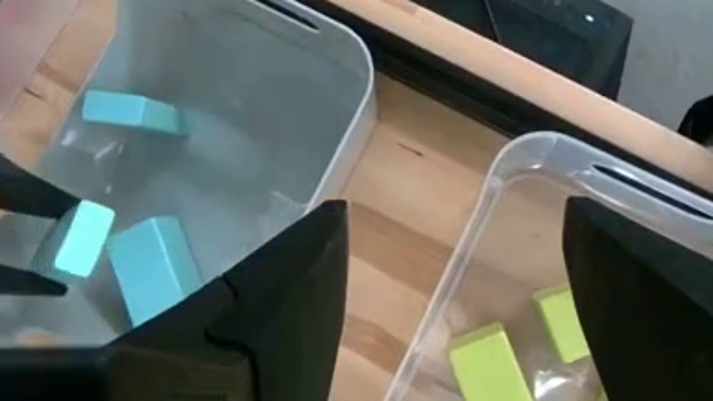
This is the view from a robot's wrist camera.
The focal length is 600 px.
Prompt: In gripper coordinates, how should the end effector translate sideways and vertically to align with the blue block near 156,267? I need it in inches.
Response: left by 5.4 in; down by 4.7 in

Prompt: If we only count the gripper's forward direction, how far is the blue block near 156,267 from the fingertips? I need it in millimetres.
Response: 162 mm

